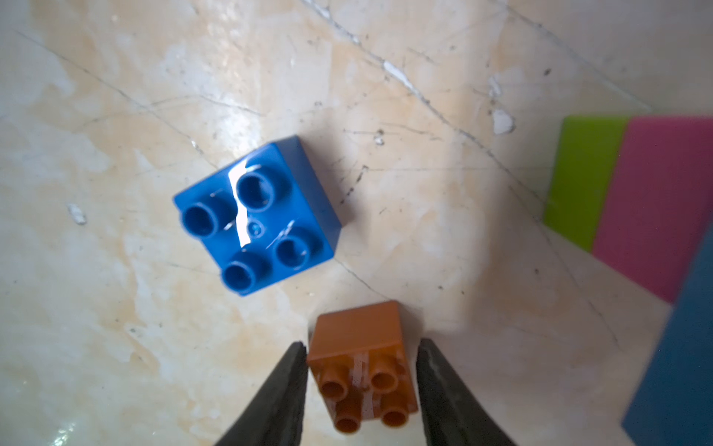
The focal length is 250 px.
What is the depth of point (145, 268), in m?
0.10
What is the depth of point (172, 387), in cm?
11.7
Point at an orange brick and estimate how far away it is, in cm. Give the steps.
Location: (357, 363)
Edges: (315, 379), (407, 361)
Size in pixels = √((407 − 315)² + (379 − 361)²) = 94 px
True size ≈ 3.0 cm
Distance from the camera = focal length × true size / size in pixels = 250 × 3.0 / 94 = 8.0 cm
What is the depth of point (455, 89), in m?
0.07
